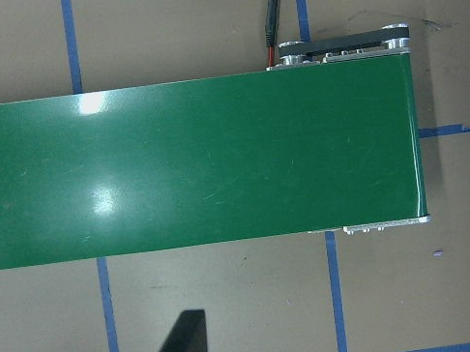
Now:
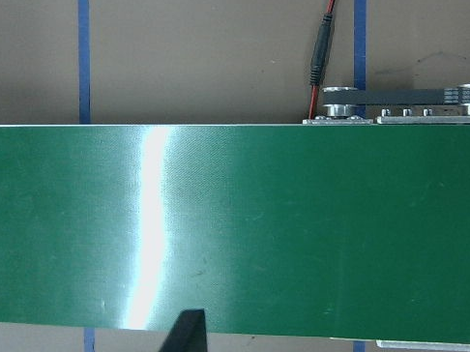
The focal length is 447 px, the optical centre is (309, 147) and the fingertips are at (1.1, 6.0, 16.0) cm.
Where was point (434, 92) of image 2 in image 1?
[363, 35]
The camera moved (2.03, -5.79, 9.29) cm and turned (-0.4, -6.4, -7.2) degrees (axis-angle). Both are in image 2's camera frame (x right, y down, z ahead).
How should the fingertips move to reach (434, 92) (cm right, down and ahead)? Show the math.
Match in image 1: (363, 35)
Lens distortion: small
Without the rotation = (363, 35) rotated by (0.4, 6.4, 7.2) degrees = (429, 40)
Disparity in y = 40 - 92 = -52 px
Pixels from centre = 40 - 147 = -107 px
Depth = (focal length * move down - pixels from centre * move ahead) / disparity = (447 * (-5.79) - (-107) * 9.29) / (-52) = (-2588.13 - (-994.03)) / (-52) = -1594.1 / (-52) = 30.7 cm
Right of the camera = (x - centre x) * depth / focal length = (434 - 309) * 30.7 / 447 = 8.6 cm
Down from the camera = (y - centre y) * depth / focal length = (92 - 147) * 30.7 / 447 = -3.8 cm
Offset = (right, down, depth) - fingertips = (8.6, -3.8, 30.7) - (1.1, 6.0, 16.0) = (7.5, -9.8, 14.7) cm
Between the fingers? no
